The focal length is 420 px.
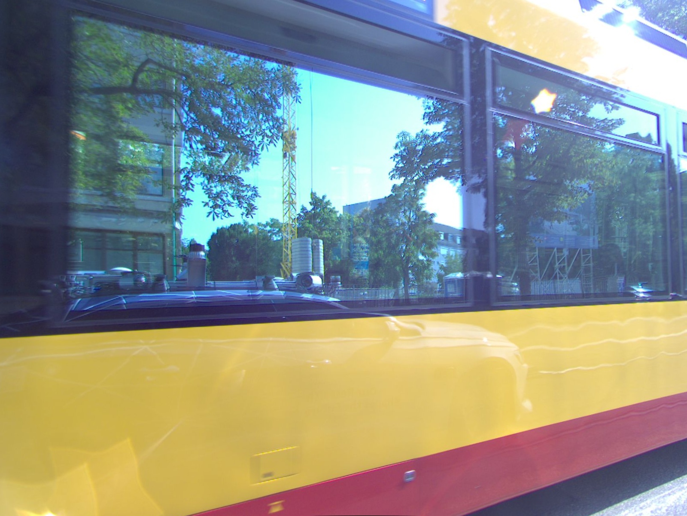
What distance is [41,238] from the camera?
1384 mm

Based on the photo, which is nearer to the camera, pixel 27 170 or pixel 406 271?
pixel 27 170

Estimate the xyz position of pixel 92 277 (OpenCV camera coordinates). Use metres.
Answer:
(-0.79, 0.06, 1.39)

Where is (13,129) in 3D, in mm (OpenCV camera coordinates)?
(-941, -352, 1264)

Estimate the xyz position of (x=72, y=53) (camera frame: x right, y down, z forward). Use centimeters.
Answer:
(-72, -52, 117)

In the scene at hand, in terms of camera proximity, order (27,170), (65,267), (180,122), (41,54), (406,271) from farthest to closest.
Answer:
(180,122)
(406,271)
(65,267)
(41,54)
(27,170)

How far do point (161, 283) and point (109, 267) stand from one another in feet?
8.41

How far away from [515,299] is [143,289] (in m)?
3.11

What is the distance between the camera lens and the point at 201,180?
3.94 m

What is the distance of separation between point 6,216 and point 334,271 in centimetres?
154

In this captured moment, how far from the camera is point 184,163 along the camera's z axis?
12.8 feet

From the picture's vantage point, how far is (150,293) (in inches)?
150

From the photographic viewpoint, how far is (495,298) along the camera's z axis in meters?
2.09

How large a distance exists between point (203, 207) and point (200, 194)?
111 mm

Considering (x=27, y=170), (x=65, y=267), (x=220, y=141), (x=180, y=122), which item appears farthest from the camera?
(x=220, y=141)

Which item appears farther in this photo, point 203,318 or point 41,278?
point 203,318

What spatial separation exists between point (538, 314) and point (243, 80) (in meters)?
1.82

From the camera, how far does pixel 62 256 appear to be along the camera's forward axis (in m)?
1.32

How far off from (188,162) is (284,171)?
8.29 ft

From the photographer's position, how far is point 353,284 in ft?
7.65

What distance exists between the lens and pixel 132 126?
3.65 m

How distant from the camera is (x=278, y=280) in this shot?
1568 millimetres

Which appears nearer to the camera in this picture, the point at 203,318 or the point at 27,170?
the point at 27,170
